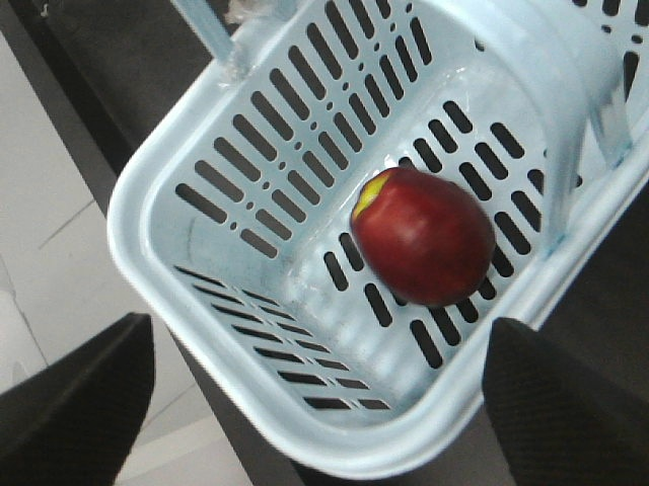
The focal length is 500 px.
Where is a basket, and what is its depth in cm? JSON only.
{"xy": [497, 95], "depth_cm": 34.5}
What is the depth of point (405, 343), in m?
0.31
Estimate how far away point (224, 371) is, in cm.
20.0
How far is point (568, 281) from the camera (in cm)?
19.1
